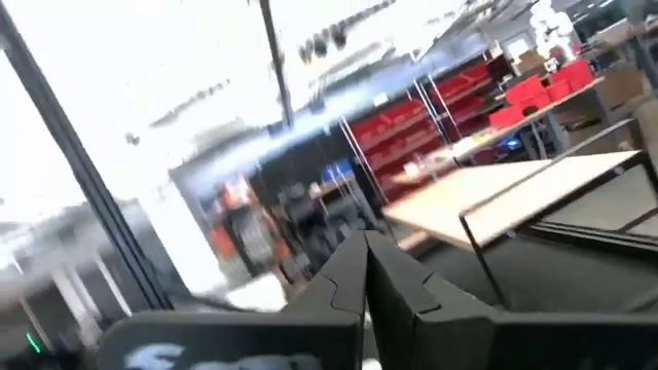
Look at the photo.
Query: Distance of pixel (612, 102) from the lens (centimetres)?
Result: Roughly 284.6 centimetres from the viewpoint.
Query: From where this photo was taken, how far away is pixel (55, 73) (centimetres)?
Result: Roughly 300.8 centimetres.
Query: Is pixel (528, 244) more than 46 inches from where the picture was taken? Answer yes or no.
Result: No
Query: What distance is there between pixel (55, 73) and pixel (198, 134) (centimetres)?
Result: About 153.2 centimetres, straight-line.
